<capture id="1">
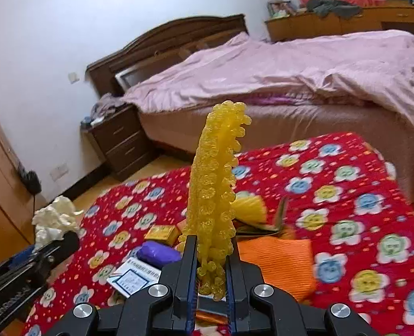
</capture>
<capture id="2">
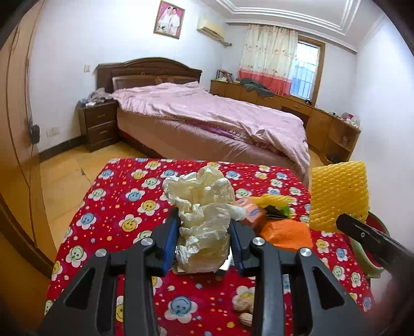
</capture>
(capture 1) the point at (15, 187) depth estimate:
44.6 inches
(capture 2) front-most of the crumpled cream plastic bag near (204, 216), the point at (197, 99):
the crumpled cream plastic bag near (204, 216)
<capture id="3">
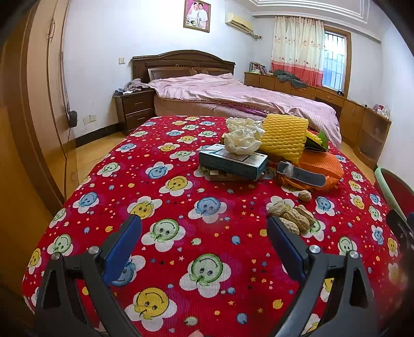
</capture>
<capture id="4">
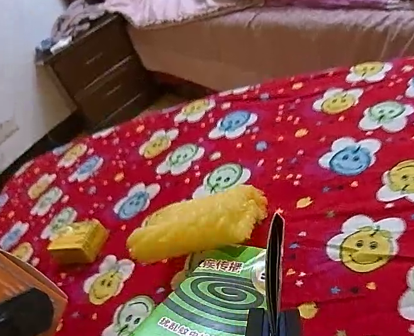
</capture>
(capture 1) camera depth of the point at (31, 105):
64.5 inches
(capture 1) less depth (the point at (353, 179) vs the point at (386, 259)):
the point at (386, 259)
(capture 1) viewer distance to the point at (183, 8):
92.1 inches
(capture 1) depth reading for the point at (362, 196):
10.5 inches
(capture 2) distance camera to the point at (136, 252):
2.6 inches
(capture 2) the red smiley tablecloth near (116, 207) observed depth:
10.4 inches
